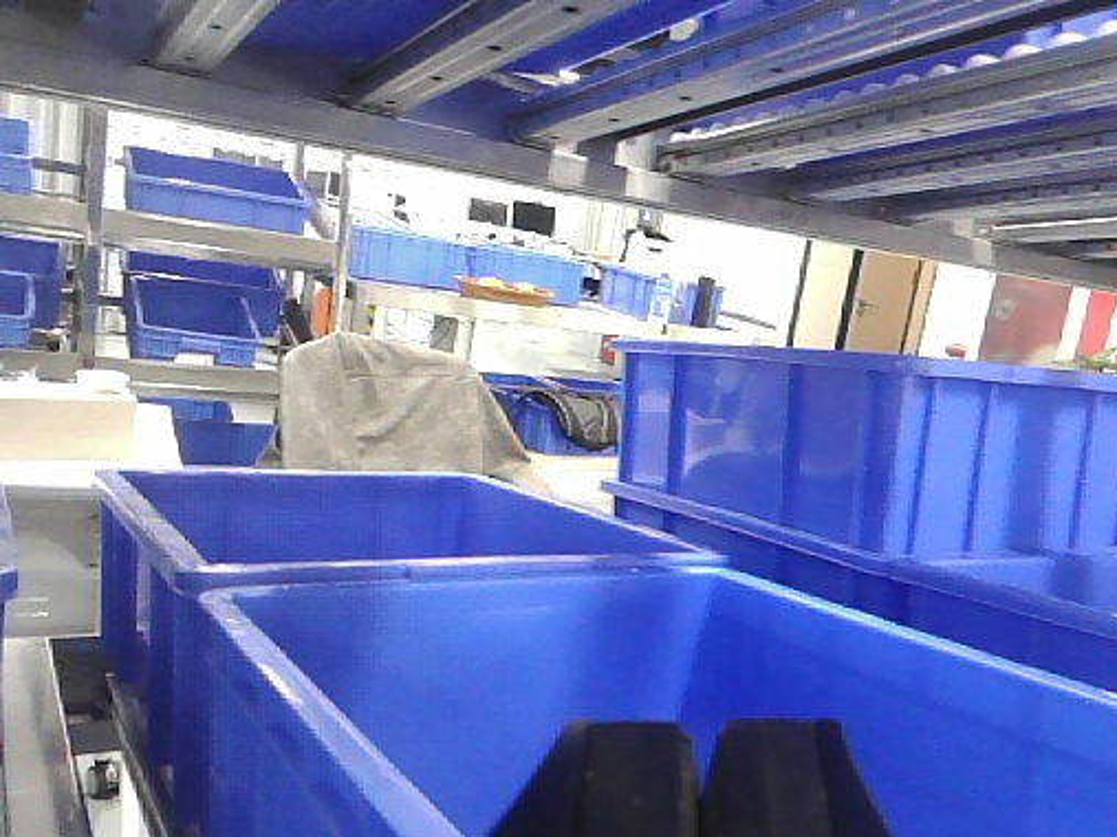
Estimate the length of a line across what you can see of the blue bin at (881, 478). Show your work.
Actual size ≈ 14.9 cm
Edges: (875, 551), (892, 355)
Apparent size = √((892 - 875)² + (551 - 355)²) = 197 px
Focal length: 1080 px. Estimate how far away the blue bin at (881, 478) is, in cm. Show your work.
Distance from the camera = focal length · actual size / apparent size = 1080 · 14.9 / 197 = 81.7 cm
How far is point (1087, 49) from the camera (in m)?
0.678
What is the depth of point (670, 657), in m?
0.692
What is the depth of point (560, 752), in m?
0.110
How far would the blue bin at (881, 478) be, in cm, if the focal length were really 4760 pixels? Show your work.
Distance from the camera = focal length · actual size / apparent size = 4760 · 14.9 / 197 = 360.0 cm
